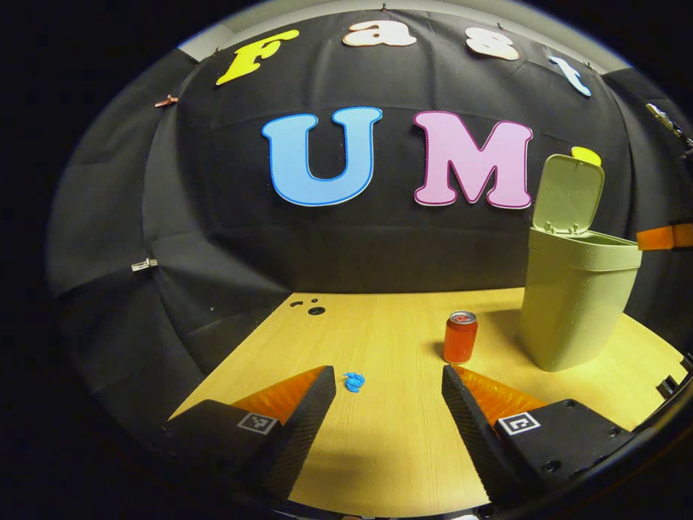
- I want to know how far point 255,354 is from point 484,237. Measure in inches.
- about 28.3 inches
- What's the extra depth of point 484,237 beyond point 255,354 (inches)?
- about 4.9 inches
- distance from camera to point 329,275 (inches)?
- about 29.4 inches
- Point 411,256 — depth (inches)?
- about 26.3 inches
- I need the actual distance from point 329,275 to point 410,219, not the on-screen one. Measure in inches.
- about 12.7 inches
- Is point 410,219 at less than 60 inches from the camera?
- yes
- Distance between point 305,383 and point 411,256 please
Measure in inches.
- about 23.4 inches
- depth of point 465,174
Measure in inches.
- about 20.6 inches
